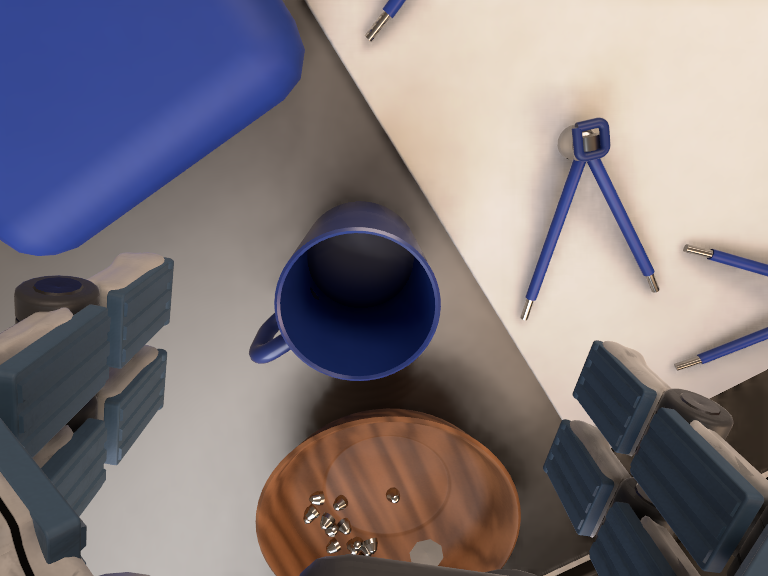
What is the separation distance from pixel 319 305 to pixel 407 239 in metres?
0.099

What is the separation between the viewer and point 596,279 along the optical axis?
356mm

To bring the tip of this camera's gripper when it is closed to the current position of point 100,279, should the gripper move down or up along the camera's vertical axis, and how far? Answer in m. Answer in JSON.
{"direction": "up", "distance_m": 0.027}

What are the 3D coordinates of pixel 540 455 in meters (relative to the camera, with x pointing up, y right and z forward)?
(-0.141, 0.132, 0.417)

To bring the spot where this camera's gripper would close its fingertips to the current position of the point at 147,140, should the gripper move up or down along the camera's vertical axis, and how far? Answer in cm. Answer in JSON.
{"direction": "up", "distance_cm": 10.4}

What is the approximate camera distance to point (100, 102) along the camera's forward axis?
256 millimetres

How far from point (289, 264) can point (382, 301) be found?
118mm

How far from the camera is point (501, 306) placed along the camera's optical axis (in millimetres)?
361

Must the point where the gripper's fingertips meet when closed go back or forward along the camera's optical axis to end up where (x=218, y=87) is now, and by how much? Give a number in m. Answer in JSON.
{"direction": "forward", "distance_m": 0.110}

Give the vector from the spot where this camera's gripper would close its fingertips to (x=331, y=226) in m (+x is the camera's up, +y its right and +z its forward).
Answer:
(0.057, -0.025, 0.112)

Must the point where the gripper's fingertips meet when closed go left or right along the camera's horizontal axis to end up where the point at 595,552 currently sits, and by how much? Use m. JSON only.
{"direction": "right", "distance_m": 0.056}

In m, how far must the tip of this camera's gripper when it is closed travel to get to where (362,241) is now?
0.202

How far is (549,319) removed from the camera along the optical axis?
14.42 inches

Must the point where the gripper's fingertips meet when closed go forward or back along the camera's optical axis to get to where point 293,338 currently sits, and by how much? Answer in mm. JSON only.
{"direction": "forward", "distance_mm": 125}

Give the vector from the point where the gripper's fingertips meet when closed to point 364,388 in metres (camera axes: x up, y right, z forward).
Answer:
(-0.054, -0.013, 0.242)

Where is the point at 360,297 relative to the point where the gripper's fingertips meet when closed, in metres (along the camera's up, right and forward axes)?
(0.018, -0.014, 0.208)

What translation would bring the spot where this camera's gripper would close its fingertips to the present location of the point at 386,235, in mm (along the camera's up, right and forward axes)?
(51, 4, 100)

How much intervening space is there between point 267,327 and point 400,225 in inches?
4.33

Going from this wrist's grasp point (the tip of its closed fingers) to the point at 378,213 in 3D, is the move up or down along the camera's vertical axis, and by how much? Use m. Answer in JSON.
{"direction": "up", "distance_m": 0.070}

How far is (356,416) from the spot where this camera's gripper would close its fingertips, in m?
0.218
